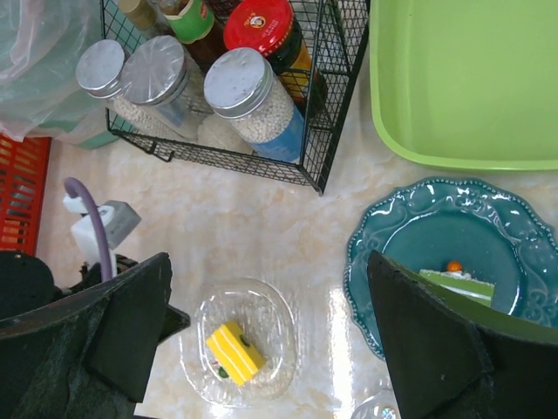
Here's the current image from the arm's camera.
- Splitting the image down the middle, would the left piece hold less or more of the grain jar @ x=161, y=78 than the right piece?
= more
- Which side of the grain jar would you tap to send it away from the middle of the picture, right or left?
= right
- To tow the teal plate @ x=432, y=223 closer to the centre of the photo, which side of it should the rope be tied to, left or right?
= left
